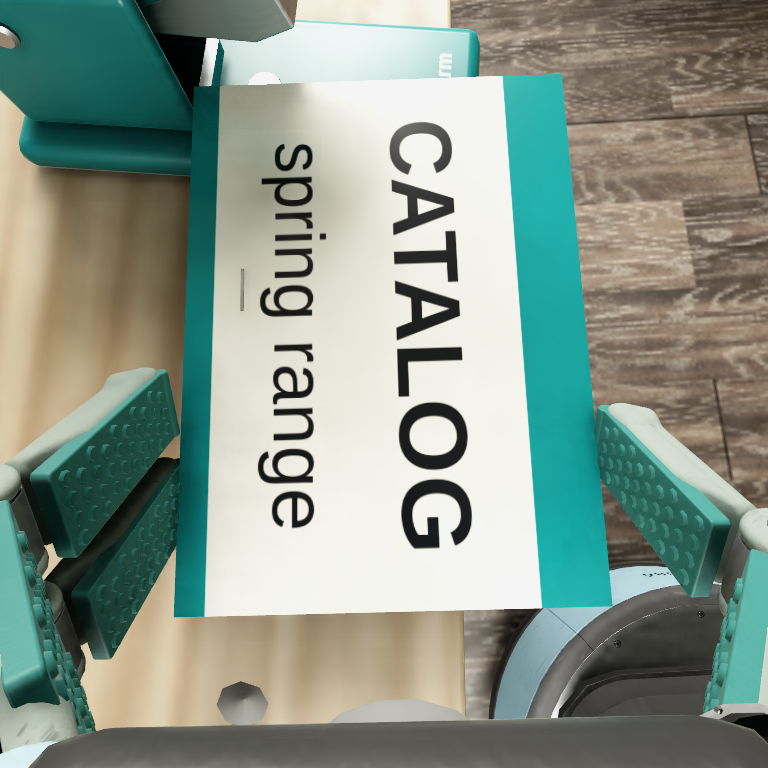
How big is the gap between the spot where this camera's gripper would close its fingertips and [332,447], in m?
0.015

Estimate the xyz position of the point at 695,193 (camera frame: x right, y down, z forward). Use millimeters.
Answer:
(616, -377, 1003)

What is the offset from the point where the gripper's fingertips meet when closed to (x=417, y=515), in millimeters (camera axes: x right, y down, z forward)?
(8, 17, -1)

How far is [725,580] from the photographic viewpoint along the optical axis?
92mm

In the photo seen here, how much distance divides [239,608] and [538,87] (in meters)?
0.168

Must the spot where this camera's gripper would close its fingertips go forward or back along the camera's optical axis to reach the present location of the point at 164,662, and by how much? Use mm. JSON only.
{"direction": "forward", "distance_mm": 24}

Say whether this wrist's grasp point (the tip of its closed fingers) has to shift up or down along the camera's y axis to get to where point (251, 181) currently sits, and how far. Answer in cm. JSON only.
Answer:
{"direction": "up", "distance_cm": 7.6}

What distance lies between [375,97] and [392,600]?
5.58 inches

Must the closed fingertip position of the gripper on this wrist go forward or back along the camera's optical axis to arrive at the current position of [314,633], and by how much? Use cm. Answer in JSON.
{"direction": "forward", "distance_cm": 2.5}

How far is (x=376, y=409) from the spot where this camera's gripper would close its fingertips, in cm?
1.1

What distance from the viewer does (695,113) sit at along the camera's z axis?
1034mm

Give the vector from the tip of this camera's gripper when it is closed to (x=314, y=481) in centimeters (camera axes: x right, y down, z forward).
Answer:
(-1.9, 0.9, 0.1)

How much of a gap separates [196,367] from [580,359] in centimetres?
10.4

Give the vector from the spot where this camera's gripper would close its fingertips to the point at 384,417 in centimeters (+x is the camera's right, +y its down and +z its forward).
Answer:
(-0.1, -0.8, 0.3)

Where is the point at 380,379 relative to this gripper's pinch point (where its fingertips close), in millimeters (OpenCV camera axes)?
(-2, -18, 5)

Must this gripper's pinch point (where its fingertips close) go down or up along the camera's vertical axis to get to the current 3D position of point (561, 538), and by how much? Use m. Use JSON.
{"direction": "down", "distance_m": 0.023}

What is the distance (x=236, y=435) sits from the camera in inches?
5.31

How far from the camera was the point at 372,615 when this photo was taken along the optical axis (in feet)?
0.515

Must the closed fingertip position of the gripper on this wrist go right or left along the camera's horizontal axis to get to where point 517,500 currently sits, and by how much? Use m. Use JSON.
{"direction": "right", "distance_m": 0.034}

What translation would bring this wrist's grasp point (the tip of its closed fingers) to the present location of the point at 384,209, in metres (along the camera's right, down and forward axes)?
(-0.001, -0.067, 0.013)
